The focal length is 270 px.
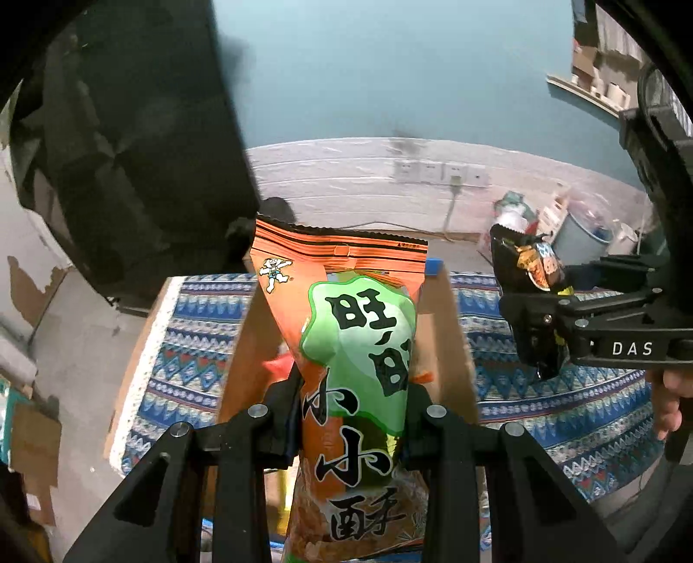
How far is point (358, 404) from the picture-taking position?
0.074 metres

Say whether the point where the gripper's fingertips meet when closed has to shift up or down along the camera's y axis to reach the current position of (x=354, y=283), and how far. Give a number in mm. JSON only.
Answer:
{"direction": "up", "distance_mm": 38}

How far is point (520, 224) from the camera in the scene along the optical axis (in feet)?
2.266

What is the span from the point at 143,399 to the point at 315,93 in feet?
2.849

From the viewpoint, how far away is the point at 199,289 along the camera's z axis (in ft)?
1.460

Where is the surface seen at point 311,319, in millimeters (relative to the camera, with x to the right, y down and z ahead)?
(-12, 10, 92)

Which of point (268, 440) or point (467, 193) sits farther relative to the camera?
point (467, 193)

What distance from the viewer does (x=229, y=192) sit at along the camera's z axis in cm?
73.8

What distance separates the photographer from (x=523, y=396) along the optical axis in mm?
280

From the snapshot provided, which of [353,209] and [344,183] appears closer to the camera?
[344,183]

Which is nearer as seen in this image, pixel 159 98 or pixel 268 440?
pixel 268 440

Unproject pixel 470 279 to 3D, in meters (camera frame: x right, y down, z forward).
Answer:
(0.201, -0.019, 0.390)

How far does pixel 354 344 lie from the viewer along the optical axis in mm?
83

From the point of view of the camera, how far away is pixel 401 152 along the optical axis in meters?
0.768

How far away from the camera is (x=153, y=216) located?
453mm

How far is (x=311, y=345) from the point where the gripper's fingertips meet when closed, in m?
0.048

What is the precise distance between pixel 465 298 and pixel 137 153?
670 millimetres

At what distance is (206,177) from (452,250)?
0.893 m

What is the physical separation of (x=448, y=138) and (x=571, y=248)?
2.014 ft

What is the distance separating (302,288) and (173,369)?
0.386m

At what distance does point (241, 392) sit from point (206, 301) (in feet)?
0.823

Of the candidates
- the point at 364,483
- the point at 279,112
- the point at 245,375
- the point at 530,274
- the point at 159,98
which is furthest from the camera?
the point at 279,112

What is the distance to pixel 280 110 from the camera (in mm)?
679

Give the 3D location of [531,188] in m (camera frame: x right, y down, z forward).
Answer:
(0.699, -0.388, 0.759)

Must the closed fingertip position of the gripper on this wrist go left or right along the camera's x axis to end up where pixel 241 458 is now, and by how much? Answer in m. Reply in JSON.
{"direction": "left", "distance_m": 0.027}

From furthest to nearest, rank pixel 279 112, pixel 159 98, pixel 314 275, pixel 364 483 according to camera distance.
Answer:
pixel 279 112 > pixel 159 98 > pixel 314 275 > pixel 364 483

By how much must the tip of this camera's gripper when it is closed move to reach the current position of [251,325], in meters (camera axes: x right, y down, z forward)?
(-0.105, 0.004, 0.156)
